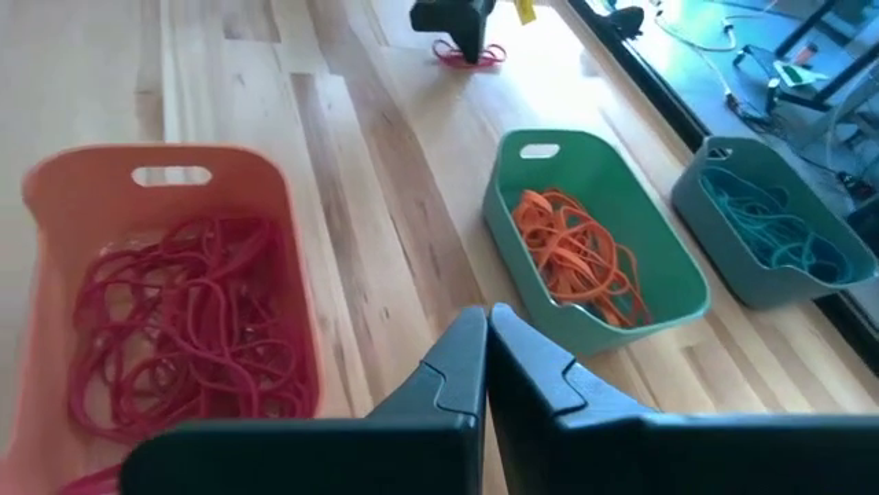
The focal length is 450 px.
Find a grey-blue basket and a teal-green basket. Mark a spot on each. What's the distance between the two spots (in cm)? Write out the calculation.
Grey-blue basket: pixel (716, 172), depth ≈ 40.2 cm
Teal-green basket: pixel (673, 294), depth ≈ 29.0 cm
Offset in the image plane ≈ 13.8 cm
Depth offset = 40.2 - 29.0 = 11.2 cm
Distance = √(offset in the image plane² + depth offset²) = √(13.8² + 11.2²) = 17.8 cm
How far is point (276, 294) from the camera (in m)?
0.222
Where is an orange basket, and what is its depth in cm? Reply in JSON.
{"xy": [83, 249], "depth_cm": 21.3}
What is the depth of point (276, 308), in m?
0.218
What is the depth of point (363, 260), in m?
0.278
